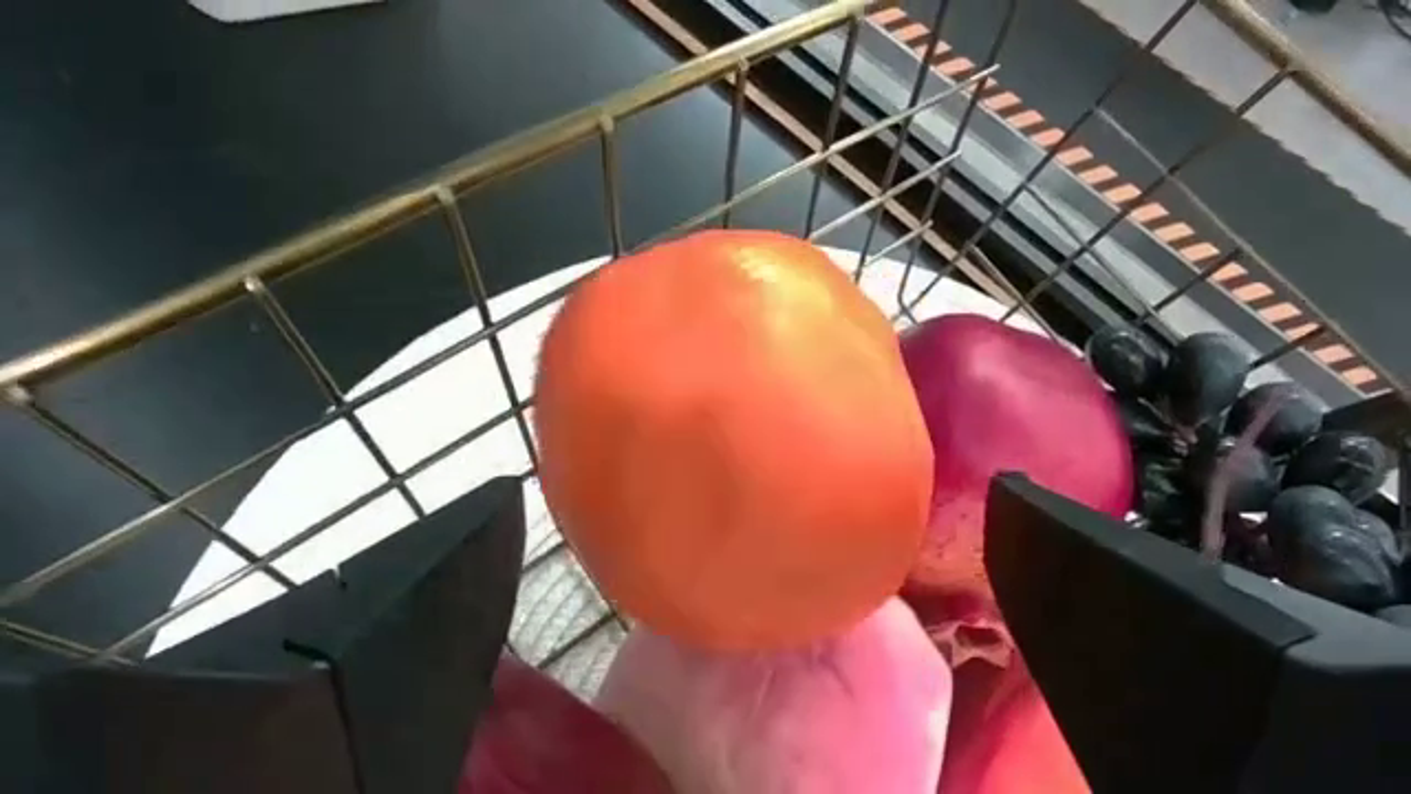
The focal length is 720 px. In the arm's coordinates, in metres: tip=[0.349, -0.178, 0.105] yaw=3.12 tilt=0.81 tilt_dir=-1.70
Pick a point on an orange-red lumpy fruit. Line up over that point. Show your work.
Orange-red lumpy fruit: pixel (733, 428)
Where the gripper would land: (770, 513)
Offset right in the picture ≈ -0.007 m
Offset up in the picture ≈ 0.009 m
Picture right, in the arm's axes = (cos(yaw), sin(yaw)) = (cos(3.12), sin(3.12)) = (-1.000, 0.022)
Picture up, in the arm's axes = (-sin(yaw), cos(yaw)) = (-0.022, -1.000)
Move = offset right * picture right + offset up * picture up = -0.007 * (-1.000, 0.022) + 0.009 * (-0.022, -1.000) = (0.007, -0.009) m
Target = tip + move = (0.349, -0.178) + (0.007, -0.009) = (0.356, -0.187) m
Distance to move = sqrt(0.007^2 + (-0.009)^2) = 0.011 m
Lined up to begin with (within 0.02 m)? 0.011 < 0.02, so yes
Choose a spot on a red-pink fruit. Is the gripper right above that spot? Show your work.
Red-pink fruit: pixel (1017, 404)
Where the gripper would land: (770, 513)
Offset right in the picture ≈ 0.067 m
Offset up in the picture ≈ 0.037 m
Picture right, in the arm's axes = (cos(yaw), sin(yaw)) = (cos(3.12), sin(3.12)) = (-1.000, 0.022)
Picture up, in the arm's axes = (-sin(yaw), cos(yaw)) = (-0.022, -1.000)
Move = offset right * picture right + offset up * picture up = 0.067 * (-1.000, 0.022) + 0.037 * (-0.022, -1.000) = (-0.068, -0.036) m
Target = tip + move = (0.349, -0.178) + (-0.068, -0.036) = (0.281, -0.214) m
Distance to move = sqrt((-0.068)^2 + (-0.036)^2) = 0.077 m
Lined up (within 0.02 m)? 0.077 >= 0.02, so no
